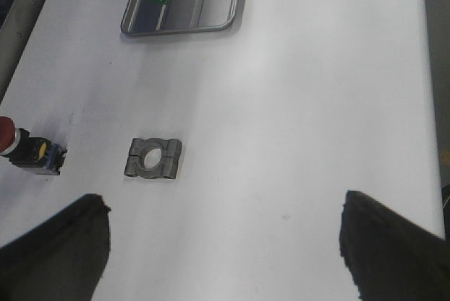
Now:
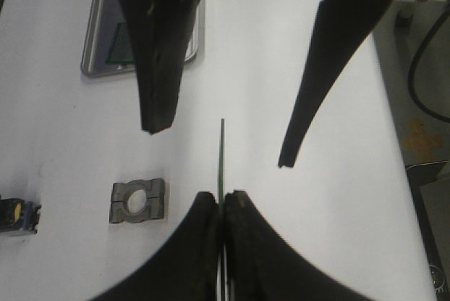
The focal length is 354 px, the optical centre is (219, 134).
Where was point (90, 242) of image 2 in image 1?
[104, 190]
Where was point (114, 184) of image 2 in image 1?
[134, 139]
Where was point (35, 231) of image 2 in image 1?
[58, 173]
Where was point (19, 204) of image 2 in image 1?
[44, 144]
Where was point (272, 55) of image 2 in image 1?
[310, 30]
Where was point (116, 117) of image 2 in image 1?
[147, 76]
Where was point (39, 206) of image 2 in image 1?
[65, 150]
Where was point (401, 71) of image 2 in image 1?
out of view
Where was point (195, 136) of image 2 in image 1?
[218, 104]
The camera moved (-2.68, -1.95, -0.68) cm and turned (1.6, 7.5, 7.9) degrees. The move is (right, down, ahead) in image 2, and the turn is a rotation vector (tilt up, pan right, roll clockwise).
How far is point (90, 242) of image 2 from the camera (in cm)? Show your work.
In image 1: (104, 190)
Lens distortion: small
Without the rotation = (104, 190) rotated by (-1.6, -7.5, -7.9) degrees = (60, 223)
Disparity in x = 60 − 90 = -30 px
Pixels from centre = 60 − 219 = -159 px
Depth = (focal length × move right − pixels from centre × move ahead) ÷ disparity = (354 × (-2.68) − (-159) × (-0.68)) ÷ (-30) = (-948.72 − 108.12) ÷ (-30) = -1056.84 ÷ (-30) = 35.2 cm
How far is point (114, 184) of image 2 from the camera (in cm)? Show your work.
In image 1: (134, 139)
Lens distortion: small
Without the rotation = (134, 139) rotated by (-1.6, -7.5, -7.9) degrees = (85, 165)
Disparity in x = 85 − 114 = -29 px
Pixels from centre = 85 − 219 = -134 px
Depth = (focal length × move right − pixels from centre × move ahead) ÷ disparity = (354 × (-2.68) − (-134) × (-0.68)) ÷ (-29) = (-948.72 − 91.12) ÷ (-29) = -1039.84 ÷ (-29) = 35.9 cm
